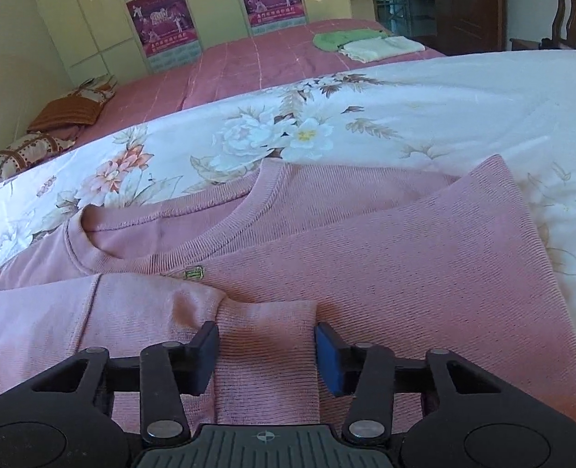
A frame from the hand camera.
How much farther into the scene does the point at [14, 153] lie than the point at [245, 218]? 30.9 in
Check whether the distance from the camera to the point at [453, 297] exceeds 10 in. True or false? false
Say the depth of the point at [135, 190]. 11.8 in
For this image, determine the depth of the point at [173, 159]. 12.6 in
